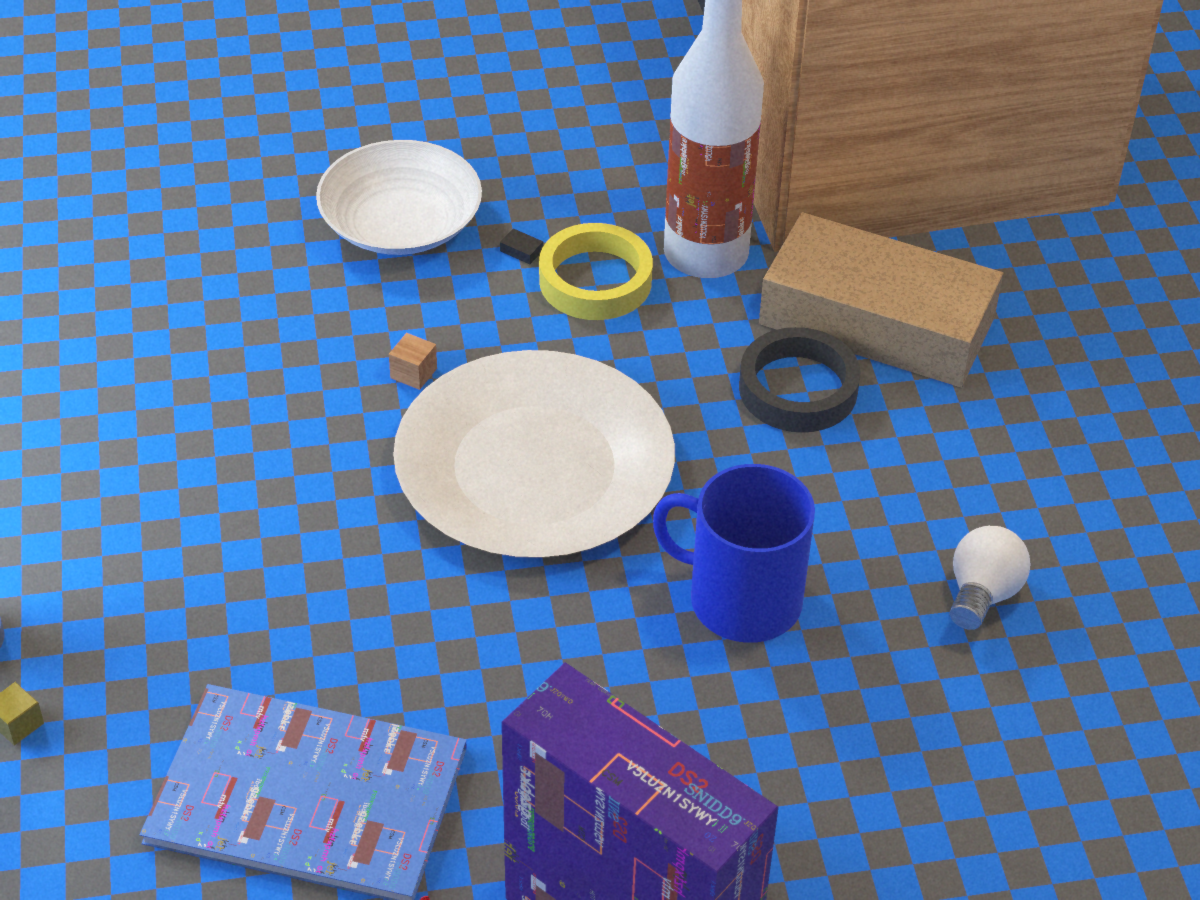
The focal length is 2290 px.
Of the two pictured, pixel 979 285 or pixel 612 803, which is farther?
pixel 979 285

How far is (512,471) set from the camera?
184.5 centimetres

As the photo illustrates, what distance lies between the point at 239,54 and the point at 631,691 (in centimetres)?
84.4

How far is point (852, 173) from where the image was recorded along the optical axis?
1982mm

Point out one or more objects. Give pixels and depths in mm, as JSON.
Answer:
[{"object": "block", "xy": [521, 246], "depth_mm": 2017}, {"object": "book", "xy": [306, 793], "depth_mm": 1622}]

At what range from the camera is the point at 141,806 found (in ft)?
5.337

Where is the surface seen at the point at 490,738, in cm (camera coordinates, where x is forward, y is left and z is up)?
(167.2, 8.0, -21.1)

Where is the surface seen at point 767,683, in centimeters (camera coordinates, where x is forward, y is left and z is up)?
(171.1, -12.5, -17.5)

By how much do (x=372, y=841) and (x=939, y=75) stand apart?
0.806 metres

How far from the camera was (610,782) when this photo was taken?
55.04 inches

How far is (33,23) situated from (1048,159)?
38.89 inches

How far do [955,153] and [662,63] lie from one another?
35.3cm

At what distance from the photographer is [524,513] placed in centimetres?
181.5

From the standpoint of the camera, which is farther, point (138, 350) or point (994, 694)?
point (138, 350)

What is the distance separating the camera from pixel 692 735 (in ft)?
5.503

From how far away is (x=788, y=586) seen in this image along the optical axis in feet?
5.578

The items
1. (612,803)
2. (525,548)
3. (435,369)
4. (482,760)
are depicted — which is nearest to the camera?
(612,803)

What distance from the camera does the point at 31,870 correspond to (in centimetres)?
158.9
